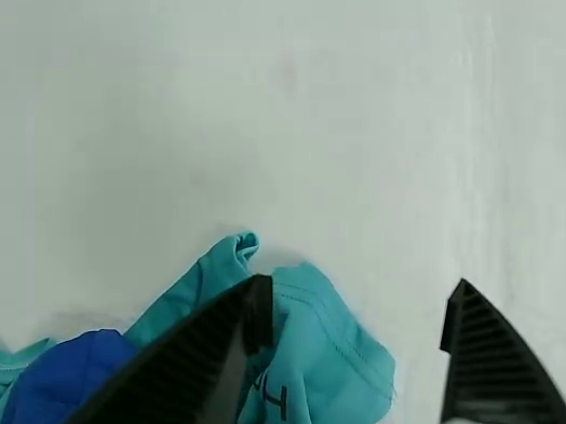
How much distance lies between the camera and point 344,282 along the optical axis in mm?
274

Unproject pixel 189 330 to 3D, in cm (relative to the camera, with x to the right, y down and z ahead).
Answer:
(-2.1, 2.6, 10.8)

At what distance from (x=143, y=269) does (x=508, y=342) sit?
26.0 cm

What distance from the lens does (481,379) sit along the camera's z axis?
0.291ft

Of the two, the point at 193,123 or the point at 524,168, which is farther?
the point at 193,123

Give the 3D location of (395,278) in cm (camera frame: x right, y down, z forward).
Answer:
(6.2, 3.7, 26.5)

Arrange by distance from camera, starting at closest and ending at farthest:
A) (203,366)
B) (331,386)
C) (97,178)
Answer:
1. (203,366)
2. (331,386)
3. (97,178)

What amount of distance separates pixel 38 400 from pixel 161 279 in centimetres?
9.3

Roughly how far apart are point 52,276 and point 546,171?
12.48 inches

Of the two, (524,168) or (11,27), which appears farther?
(11,27)

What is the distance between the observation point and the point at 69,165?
1.141 feet

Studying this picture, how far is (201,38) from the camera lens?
32.2 centimetres

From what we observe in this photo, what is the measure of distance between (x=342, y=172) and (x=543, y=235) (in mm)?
110

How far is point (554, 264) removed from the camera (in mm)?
241

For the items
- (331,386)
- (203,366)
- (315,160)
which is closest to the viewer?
(203,366)

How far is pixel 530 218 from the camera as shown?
0.25 m

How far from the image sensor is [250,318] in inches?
4.73

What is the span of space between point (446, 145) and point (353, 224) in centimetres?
6.6

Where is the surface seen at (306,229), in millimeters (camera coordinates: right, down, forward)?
(14, 10, 285)

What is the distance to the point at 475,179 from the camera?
0.844 feet

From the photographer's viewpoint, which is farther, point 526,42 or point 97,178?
point 97,178

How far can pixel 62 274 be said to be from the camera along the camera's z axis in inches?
13.45

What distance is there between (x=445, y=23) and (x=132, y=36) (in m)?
0.21
